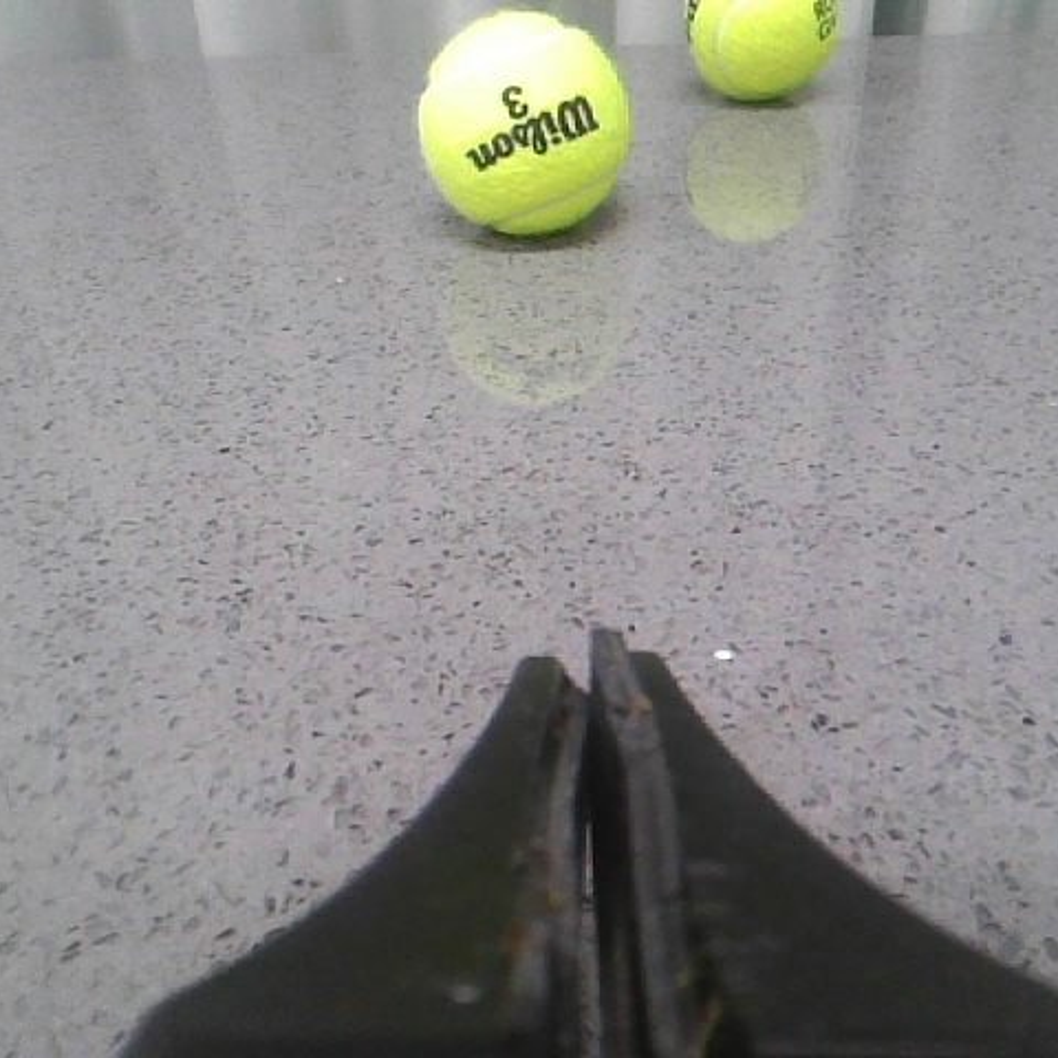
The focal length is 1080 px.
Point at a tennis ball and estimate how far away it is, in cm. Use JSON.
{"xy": [525, 111], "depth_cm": 32.7}
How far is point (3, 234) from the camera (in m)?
0.385
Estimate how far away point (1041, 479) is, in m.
0.237
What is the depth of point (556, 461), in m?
0.249
